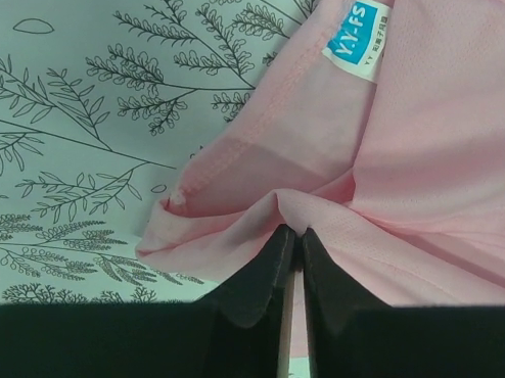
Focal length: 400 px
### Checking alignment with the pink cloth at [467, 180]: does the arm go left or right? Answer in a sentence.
In the photo, the pink cloth at [467, 180] is found to the right of the gripper.

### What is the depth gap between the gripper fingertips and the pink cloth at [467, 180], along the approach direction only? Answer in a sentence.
To be level with the pink cloth at [467, 180], the gripper must still advance 3.3 centimetres.

